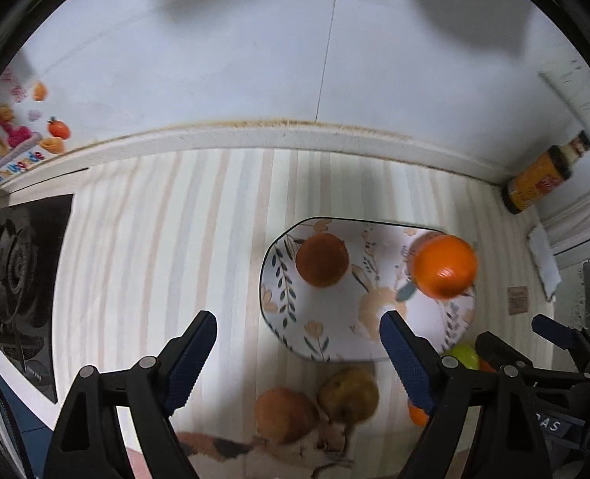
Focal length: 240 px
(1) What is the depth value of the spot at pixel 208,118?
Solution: Somewhere near 28.5 centimeters.
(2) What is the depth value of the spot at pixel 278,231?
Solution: Somewhere near 29.2 centimeters.
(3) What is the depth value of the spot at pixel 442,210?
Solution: Somewhere near 31.4 centimeters.
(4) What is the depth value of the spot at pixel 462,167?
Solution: Somewhere near 32.3 centimeters.
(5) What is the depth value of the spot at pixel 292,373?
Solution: Somewhere near 23.9 centimeters.
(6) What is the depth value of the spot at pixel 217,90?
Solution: Somewhere near 23.8 centimeters.
